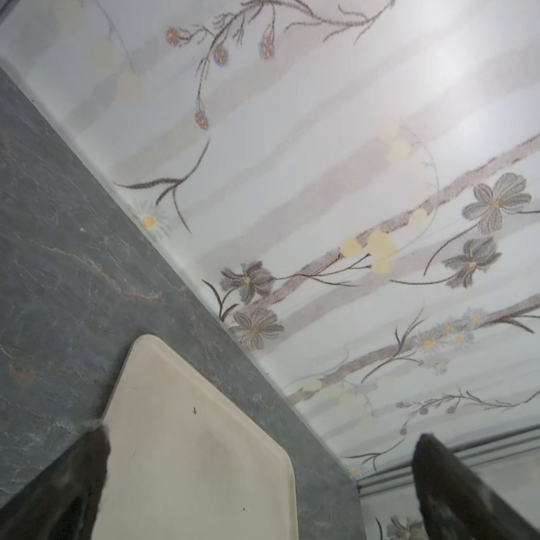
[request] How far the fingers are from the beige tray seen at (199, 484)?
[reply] Distance is 35 cm.
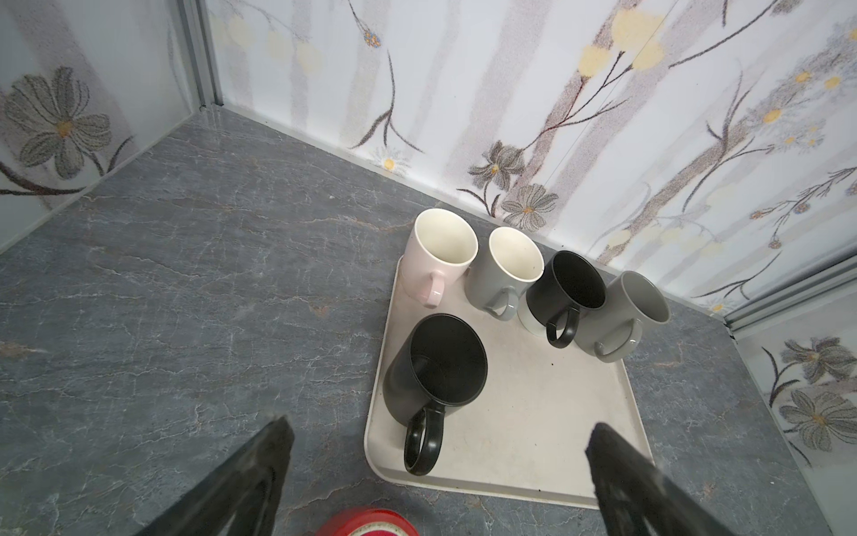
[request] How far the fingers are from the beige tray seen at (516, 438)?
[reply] Distance is 30 cm.
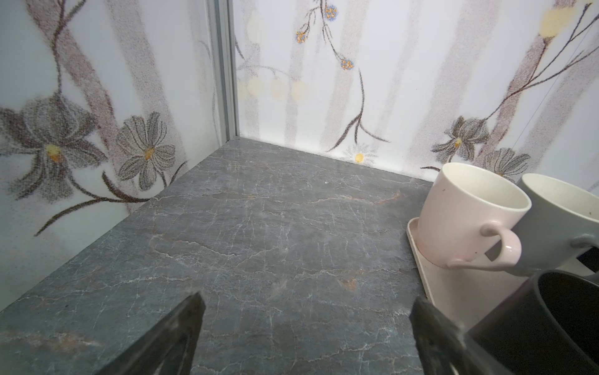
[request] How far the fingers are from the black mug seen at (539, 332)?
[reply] Distance is 15 cm.
